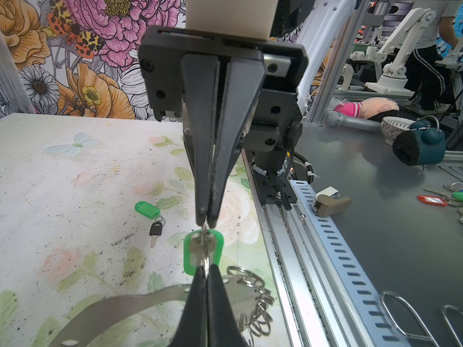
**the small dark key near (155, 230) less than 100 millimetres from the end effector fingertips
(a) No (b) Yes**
a

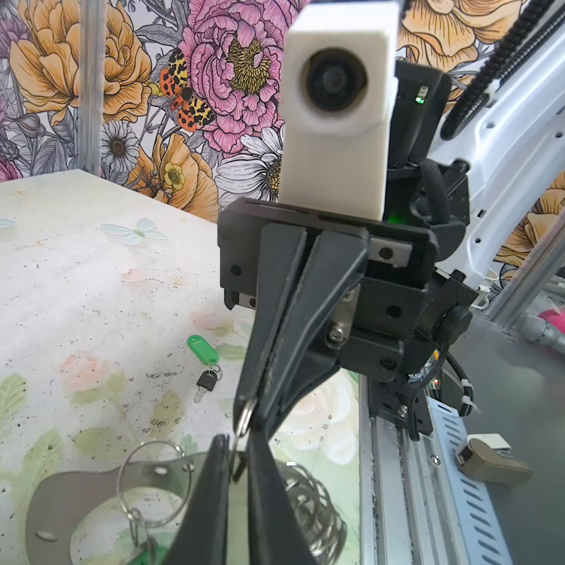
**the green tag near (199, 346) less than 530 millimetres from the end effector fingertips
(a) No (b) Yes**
b

